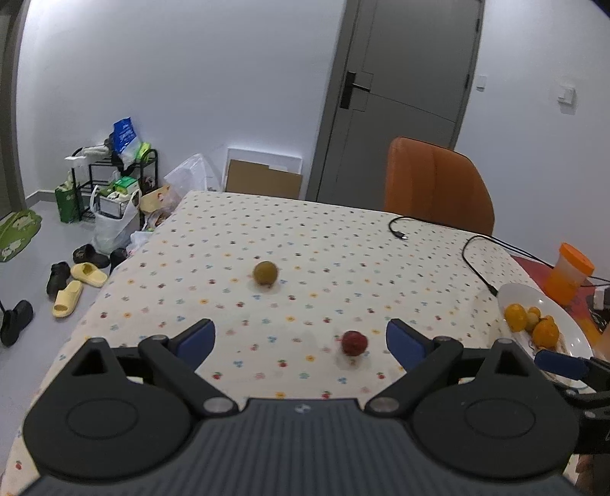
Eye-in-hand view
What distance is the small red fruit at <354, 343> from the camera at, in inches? Around 9.5 inches.
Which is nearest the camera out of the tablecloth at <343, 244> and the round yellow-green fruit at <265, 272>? The round yellow-green fruit is nearer.
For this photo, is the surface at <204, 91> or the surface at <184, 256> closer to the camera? That's the surface at <184, 256>.
